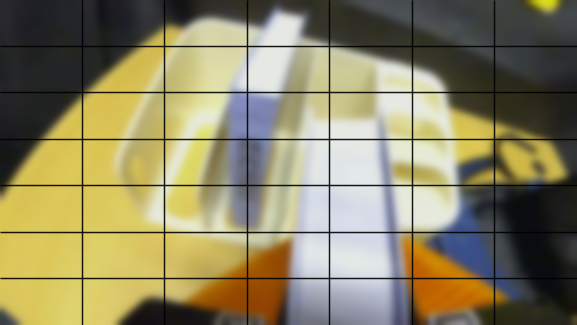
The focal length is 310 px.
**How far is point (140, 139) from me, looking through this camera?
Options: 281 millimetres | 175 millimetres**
281 millimetres

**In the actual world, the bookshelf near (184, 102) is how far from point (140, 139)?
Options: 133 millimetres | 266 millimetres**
133 millimetres

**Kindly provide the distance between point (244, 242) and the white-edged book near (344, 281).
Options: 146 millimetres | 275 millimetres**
275 millimetres

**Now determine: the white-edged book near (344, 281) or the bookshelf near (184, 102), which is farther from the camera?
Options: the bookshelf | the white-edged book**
the bookshelf

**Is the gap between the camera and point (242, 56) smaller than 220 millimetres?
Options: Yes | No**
No

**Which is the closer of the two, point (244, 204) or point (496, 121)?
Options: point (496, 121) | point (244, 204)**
point (244, 204)

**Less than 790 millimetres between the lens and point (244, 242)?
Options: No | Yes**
Yes

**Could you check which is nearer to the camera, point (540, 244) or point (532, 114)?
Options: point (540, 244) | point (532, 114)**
point (540, 244)

